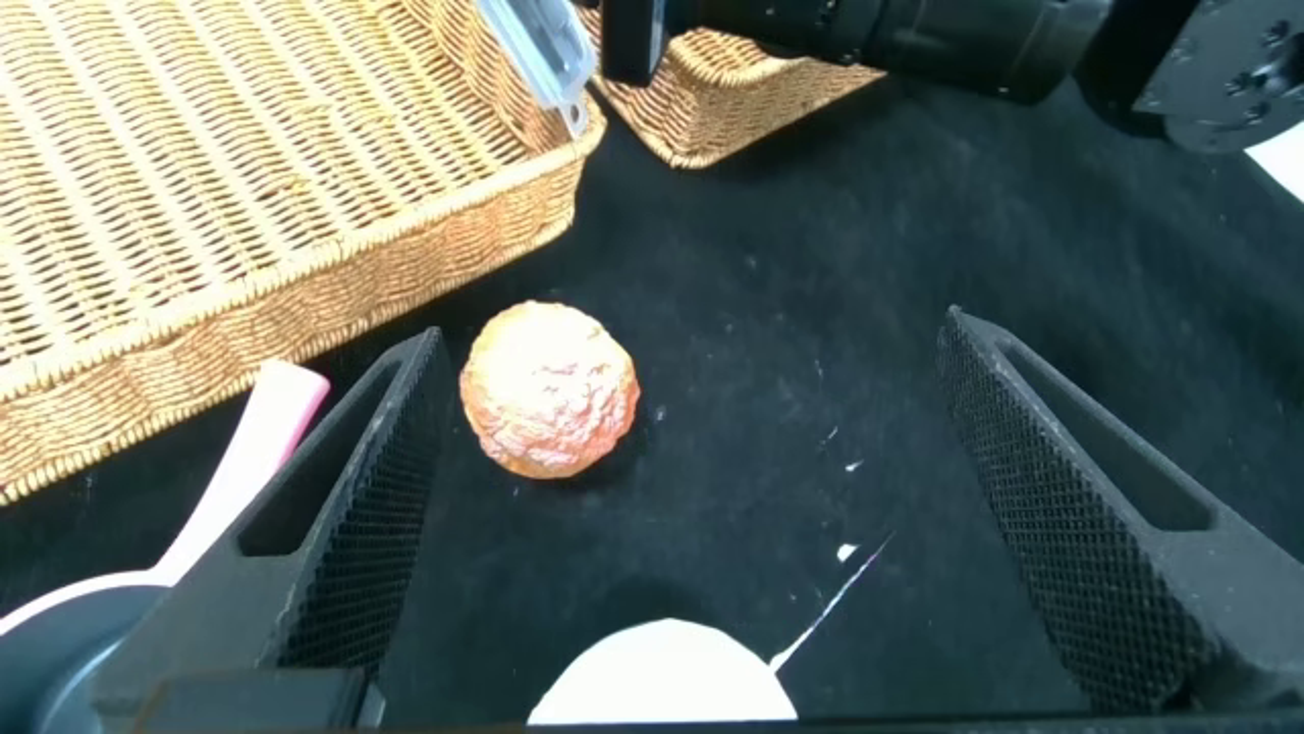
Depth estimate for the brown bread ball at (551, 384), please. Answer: 25.5 cm
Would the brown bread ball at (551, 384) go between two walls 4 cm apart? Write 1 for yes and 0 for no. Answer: 0
